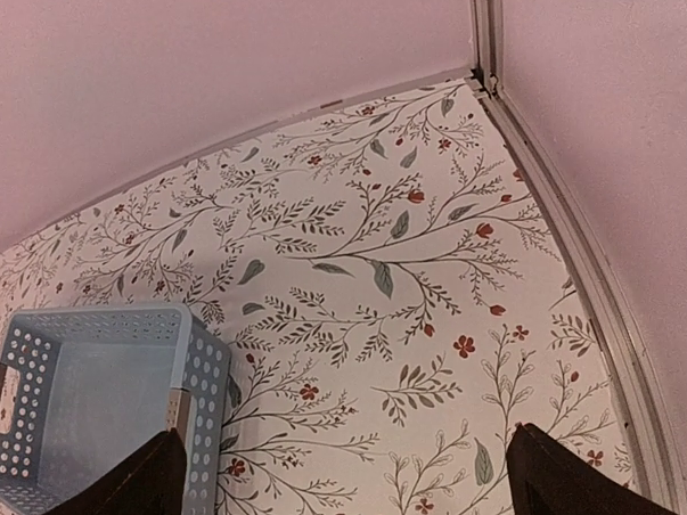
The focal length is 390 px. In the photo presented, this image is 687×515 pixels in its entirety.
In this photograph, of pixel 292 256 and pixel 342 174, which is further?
pixel 342 174

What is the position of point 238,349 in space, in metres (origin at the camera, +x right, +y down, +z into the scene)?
(-0.094, 0.082, 0.334)

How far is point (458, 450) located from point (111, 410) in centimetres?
33.4

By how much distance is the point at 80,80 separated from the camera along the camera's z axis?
376 mm

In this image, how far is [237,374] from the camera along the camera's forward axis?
1.056 feet

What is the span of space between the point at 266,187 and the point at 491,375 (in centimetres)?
30.1

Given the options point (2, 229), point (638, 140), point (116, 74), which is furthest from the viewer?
point (2, 229)

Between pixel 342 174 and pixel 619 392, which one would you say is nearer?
pixel 619 392

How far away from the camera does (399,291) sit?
0.321 meters

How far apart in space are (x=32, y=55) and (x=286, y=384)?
0.487 meters

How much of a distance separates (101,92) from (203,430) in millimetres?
420

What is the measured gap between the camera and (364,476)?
25.5cm

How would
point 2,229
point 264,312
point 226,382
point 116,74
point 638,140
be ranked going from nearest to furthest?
point 638,140
point 226,382
point 264,312
point 116,74
point 2,229

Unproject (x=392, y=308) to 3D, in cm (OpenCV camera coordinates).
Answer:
(4.0, 4.2, 31.5)

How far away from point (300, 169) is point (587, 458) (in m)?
0.389

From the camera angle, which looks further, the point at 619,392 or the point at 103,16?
the point at 103,16

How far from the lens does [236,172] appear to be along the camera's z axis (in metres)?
0.450

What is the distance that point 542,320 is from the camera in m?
0.274

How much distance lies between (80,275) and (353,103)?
0.432 m

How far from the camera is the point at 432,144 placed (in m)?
0.391

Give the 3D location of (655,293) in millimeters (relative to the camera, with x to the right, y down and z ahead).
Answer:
(253, 29, 243)

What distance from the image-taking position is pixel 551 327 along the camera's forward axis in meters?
0.269

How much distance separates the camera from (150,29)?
351 millimetres
